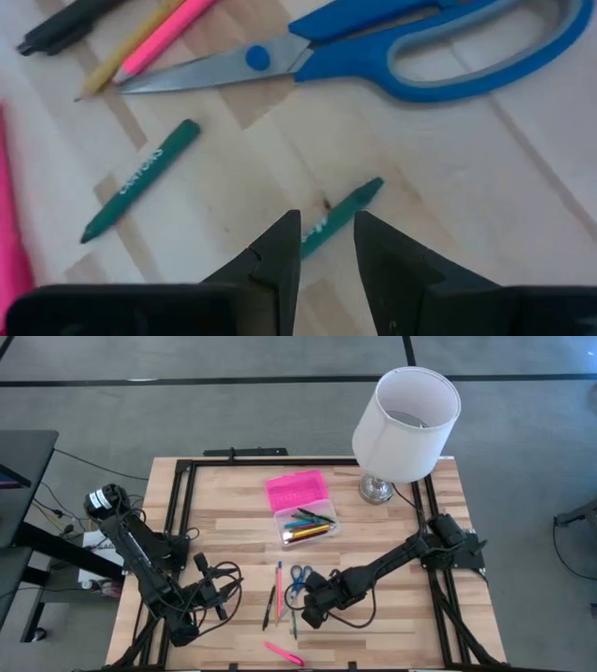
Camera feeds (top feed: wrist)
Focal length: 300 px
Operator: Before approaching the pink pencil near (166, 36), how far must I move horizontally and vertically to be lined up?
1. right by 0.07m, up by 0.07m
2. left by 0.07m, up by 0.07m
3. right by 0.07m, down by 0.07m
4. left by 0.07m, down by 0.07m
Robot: 2.
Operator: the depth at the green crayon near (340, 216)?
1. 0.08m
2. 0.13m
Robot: 2.
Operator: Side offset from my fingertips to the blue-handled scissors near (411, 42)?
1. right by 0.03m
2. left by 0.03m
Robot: 1.
